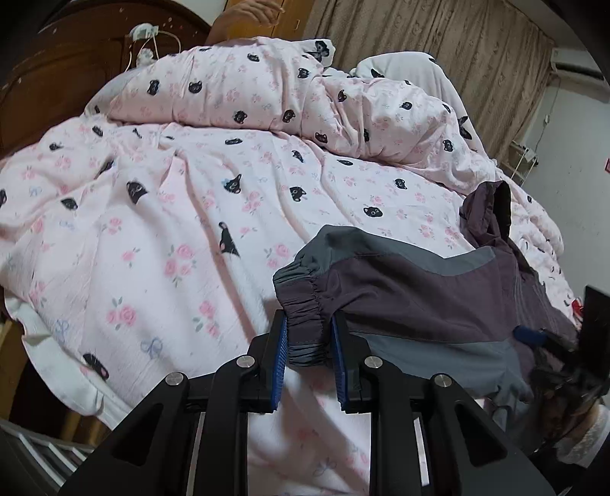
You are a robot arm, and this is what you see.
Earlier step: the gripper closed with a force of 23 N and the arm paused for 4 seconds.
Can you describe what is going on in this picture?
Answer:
A black gripper is reaching toward a dark two-tone garment lying on a bed with pale pink, patterned bedding. Another dark gripper is partly visible at the right edge. Behind the bed are a brown curtain, a pale wall and a wooden headboard.
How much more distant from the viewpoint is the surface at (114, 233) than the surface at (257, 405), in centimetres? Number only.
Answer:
7.0
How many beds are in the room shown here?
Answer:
There is one bed in view.
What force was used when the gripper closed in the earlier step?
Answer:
The gripper closed with a force of 23 N.
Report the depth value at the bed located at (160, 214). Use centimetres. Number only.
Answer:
15.2
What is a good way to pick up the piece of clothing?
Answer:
Pinch the gathered cuff and lift gently.
